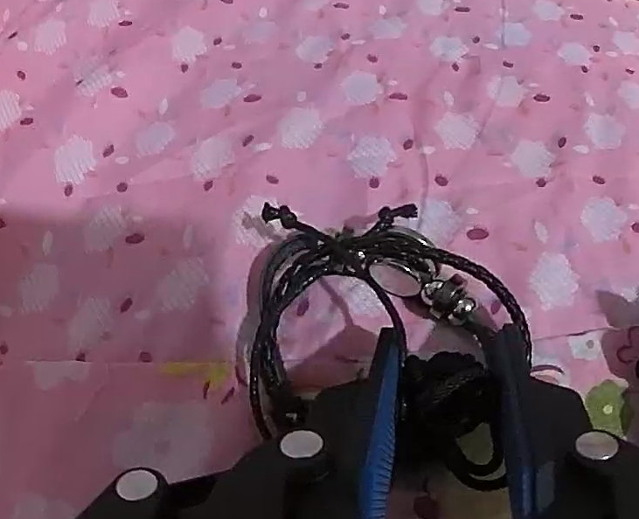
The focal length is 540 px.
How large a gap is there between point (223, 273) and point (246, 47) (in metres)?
0.100

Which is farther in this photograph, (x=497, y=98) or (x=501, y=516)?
(x=497, y=98)

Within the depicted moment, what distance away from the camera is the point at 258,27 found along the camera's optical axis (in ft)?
0.688

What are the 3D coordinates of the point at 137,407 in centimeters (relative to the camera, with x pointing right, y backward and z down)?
(-5.0, -13.5, 3.9)

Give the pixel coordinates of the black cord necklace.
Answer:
(395, 267)

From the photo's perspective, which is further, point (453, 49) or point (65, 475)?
point (453, 49)

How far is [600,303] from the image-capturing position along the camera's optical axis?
0.444 ft

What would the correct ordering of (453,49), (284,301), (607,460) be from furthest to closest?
(453,49)
(284,301)
(607,460)

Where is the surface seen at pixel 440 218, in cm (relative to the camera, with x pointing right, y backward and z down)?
(3.5, -15.6, -1.2)

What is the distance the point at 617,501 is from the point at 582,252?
0.324ft

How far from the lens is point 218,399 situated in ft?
0.442

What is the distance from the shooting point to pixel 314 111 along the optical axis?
18.3 centimetres

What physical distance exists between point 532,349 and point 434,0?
0.162 meters

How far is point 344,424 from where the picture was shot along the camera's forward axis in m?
0.088

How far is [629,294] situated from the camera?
135 mm

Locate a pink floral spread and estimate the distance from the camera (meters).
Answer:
(271, 73), 0.195 meters

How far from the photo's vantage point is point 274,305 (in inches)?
5.57

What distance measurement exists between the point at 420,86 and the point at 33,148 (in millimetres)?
147

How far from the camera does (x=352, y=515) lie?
0.231 feet
